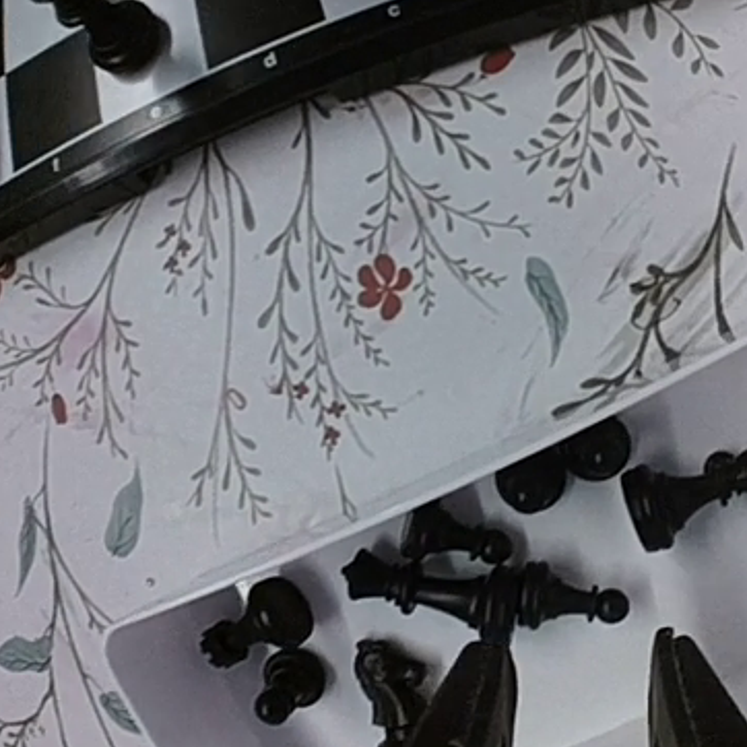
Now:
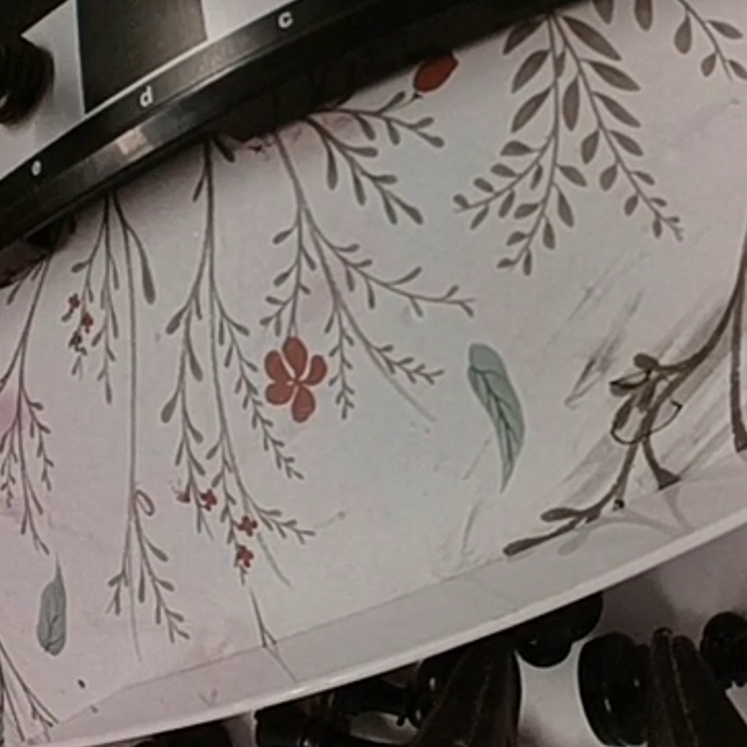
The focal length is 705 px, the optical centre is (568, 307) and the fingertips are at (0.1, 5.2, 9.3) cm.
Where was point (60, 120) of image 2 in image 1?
[181, 74]
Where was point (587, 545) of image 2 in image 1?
[615, 402]
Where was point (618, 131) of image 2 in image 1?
[633, 109]
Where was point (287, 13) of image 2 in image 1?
[395, 6]
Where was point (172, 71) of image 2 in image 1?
[294, 41]
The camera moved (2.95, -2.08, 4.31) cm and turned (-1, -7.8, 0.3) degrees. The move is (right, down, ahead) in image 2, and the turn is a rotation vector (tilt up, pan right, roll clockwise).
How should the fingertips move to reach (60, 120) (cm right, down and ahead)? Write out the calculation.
Match in image 1: (181, 74)
Lens distortion: too large to triangulate
Depth: about 11.4 cm
Right of the camera: about -10.3 cm
Down from the camera: about -3.8 cm
Offset = (right, down, depth) - fingertips = (-10.3, -3.8, 11.4) - (0.1, 5.2, 9.3) = (-10.4, -9.0, 2.1) cm
Would closing now pinch that exact spot? no
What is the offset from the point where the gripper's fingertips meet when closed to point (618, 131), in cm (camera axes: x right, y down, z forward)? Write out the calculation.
Match in image 1: (633, 109)
Lens distortion: small
Without the rotation = (633, 109) rotated by (1, 7.8, -0.3) degrees = (731, 90)
Shift in x = 731 - 618 = 113 px
Pixels from centre = 731 - 568 = 163 px
Depth = (focal length * move right - pixels from centre * move ahead) / shift = (705 * 2.95 - 163 * 4.31) / 113 = (2079.75 - 702.53) / 113 = 1377.22 / 113 = 12.2 cm
Right of the camera = (x - centre x) * depth / focal length = (618 - 568) * 12.2 / 705 = 0.9 cm
Down from the camera = (y - centre y) * depth / focal length = (131 - 307) * 12.2 / 705 = -3.0 cm
Offset = (right, down, depth) - fingertips = (0.9, -3.0, 12.2) - (0.1, 5.2, 9.3) = (0.8, -8.2, 2.9) cm
Would closing now pinch that exact spot? no
